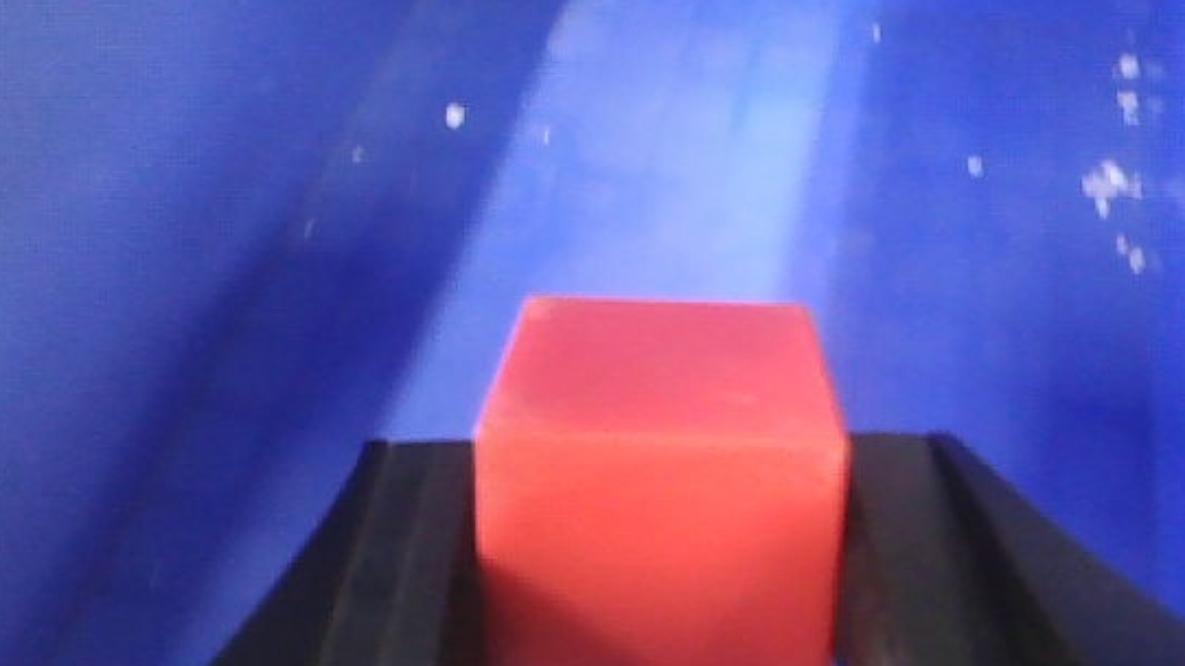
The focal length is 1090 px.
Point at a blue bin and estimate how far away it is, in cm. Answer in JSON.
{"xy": [364, 36], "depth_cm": 42.9}
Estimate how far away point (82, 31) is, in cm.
28.3
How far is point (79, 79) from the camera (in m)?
0.28
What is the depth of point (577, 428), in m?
0.10
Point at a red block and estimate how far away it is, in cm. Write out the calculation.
Pixel: (662, 445)
Opposite edges: (478, 514), (842, 525)
Size in pixels = √((842 - 478)² + (525 - 514)²) = 364 px
Real size ≈ 3.3 cm
Depth = focal length · real size / size in pixels = 1090 · 3.3 / 364 = 9.9 cm
